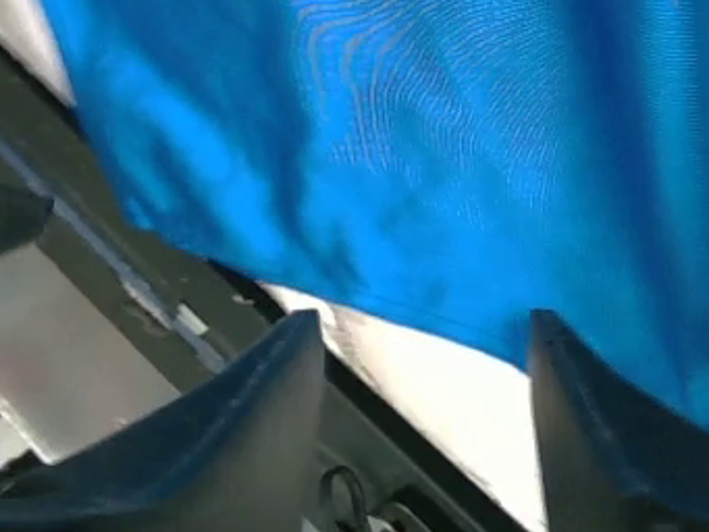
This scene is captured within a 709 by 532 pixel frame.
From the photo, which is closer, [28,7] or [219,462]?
[219,462]

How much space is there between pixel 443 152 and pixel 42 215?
14.9 centimetres

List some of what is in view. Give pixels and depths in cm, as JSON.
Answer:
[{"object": "napkin", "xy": [410, 30], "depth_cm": 17.6}]

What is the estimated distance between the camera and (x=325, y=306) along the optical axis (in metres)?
0.281

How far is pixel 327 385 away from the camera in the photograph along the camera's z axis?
32.1cm

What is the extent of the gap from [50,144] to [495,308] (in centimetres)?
24.0

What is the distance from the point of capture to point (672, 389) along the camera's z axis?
0.554 feet

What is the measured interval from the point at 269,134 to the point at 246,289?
9.8cm

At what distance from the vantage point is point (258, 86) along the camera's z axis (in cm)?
22.8

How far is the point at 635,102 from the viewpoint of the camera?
14.0 cm

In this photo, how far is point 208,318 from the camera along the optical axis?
36.1 cm

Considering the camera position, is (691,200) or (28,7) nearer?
(691,200)

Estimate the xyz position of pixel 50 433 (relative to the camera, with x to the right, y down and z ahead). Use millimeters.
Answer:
(-252, 139, 727)

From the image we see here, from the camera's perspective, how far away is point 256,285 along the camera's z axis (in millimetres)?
314

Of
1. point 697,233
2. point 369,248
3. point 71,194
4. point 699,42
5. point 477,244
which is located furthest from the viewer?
point 71,194

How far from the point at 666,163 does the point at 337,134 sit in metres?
0.097

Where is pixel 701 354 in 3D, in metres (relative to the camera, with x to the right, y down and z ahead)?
(0.069, 0.018, 0.156)

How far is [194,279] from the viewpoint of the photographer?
349mm
